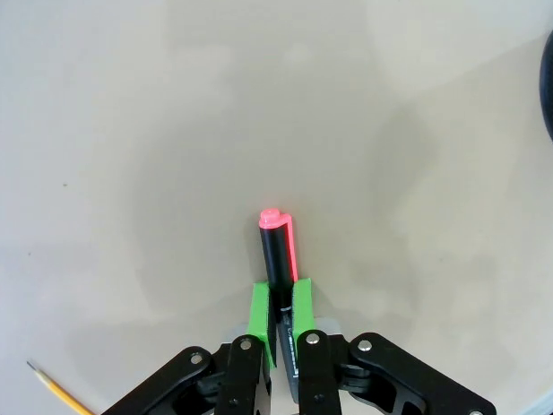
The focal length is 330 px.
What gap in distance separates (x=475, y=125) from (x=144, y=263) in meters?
0.173

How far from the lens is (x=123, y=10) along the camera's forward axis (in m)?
0.108

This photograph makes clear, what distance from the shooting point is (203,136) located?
0.130m

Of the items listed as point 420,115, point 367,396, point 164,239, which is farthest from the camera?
point 164,239

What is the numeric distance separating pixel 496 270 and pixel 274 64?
0.165 metres

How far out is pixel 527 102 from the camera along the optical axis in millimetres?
122

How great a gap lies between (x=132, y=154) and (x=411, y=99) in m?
0.123

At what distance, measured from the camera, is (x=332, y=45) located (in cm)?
11.6

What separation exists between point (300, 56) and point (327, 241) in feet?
0.271

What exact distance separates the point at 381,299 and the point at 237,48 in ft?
0.459

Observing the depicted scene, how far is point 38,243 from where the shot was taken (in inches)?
5.86

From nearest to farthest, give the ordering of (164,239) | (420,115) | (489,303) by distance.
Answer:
(420,115) → (164,239) → (489,303)

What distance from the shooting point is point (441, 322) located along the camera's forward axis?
17.1 centimetres

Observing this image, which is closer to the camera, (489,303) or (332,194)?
(332,194)

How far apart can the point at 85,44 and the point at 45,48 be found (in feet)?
0.080

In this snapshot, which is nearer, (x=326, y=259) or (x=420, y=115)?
(x=420, y=115)

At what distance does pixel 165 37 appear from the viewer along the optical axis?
0.114 m

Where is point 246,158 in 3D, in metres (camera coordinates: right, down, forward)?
(-0.013, -0.021, 0.134)

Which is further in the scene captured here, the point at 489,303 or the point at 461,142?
the point at 489,303

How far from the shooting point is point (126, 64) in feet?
0.385

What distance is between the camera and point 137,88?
0.398 feet

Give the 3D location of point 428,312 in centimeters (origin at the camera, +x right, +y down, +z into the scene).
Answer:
(8.8, 6.1, 16.8)

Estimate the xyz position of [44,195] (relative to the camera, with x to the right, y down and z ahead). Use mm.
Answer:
(-120, -7, 138)
